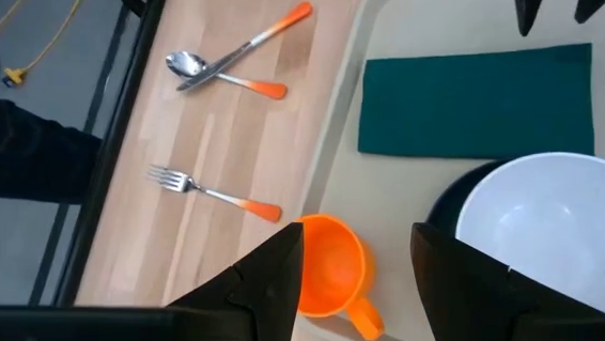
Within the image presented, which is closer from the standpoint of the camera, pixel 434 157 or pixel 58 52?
pixel 434 157

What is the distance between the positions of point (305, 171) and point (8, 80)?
2.91m

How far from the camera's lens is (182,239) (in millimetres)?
465

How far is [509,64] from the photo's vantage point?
37.5 centimetres

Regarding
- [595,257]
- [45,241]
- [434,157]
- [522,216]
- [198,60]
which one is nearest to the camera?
[595,257]

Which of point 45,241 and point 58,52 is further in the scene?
point 58,52

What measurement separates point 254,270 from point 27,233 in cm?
240.9

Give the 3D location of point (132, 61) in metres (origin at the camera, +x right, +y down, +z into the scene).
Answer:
(-0.282, -0.181, 0.584)

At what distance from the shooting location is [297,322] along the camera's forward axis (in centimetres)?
36.9

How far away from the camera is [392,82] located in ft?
1.37

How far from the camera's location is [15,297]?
71.48 inches

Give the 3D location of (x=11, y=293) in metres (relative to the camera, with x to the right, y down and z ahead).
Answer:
(-1.527, 0.646, 1.835)

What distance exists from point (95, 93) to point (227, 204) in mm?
2026

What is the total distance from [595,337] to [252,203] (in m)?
0.41

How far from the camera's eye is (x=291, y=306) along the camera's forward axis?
8.6cm

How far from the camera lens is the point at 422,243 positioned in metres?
0.09

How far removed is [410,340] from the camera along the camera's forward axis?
335 mm

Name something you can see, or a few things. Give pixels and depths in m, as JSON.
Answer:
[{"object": "orange cup", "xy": [331, 265], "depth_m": 0.327}]
